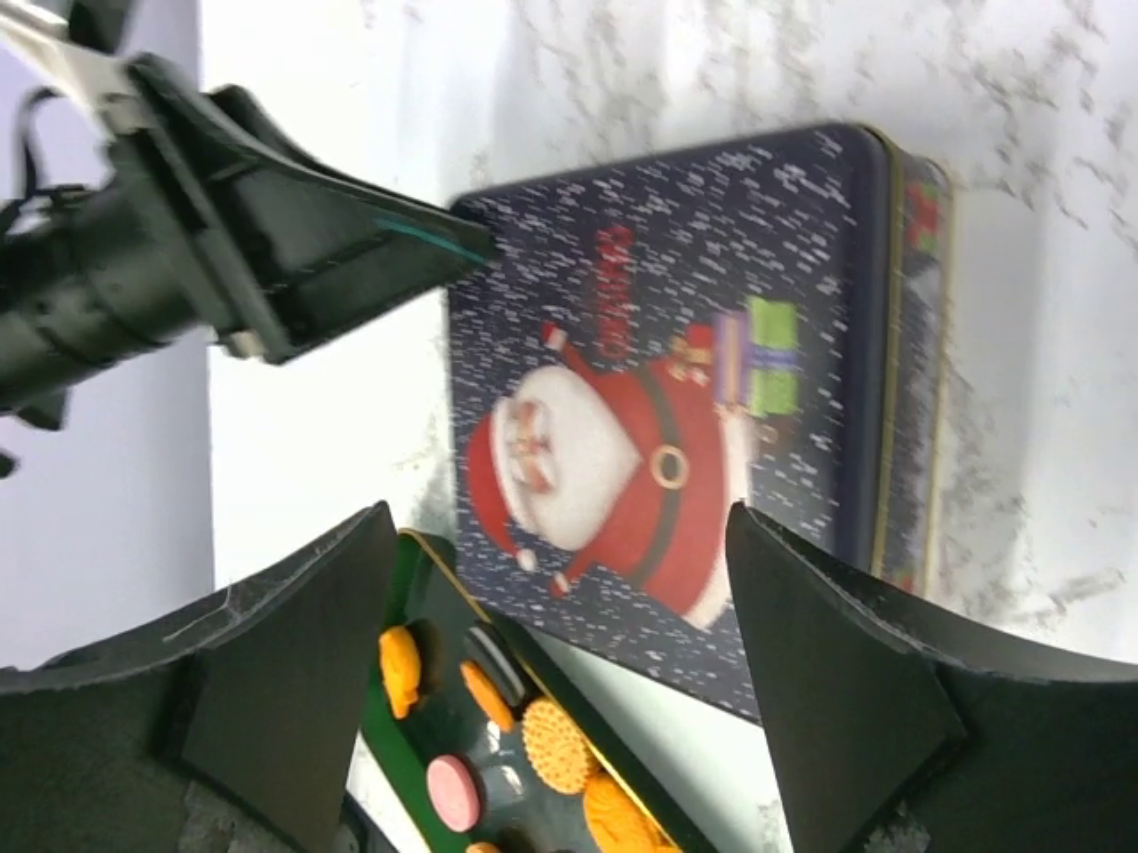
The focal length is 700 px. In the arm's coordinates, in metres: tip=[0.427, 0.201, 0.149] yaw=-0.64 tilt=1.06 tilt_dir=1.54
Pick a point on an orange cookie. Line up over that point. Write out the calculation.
Orange cookie: pixel (562, 759)
Spot straight below the gripper: (728, 489)
Gap right in the picture ≈ -0.127 m
Gap up in the picture ≈ -0.154 m
Picture right, in the arm's axes = (cos(yaw), sin(yaw)) = (cos(-0.64), sin(-0.64)) = (0.802, -0.597)
Picture up, in the arm's axes = (-sin(yaw), cos(yaw)) = (0.597, 0.802)
Move = gap right * picture right + gap up * picture up = -0.127 * (0.802, -0.597) + (-0.154) * (0.597, 0.802) = (-0.194, -0.048) m
New position = tip + move = (0.427, 0.201) + (-0.194, -0.048) = (0.233, 0.153) m
Length of the move = sqrt((-0.194)^2 + (-0.048)^2) = 0.200 m
Already lined up (within 0.02 m)? 0.200 >= 0.02, so no
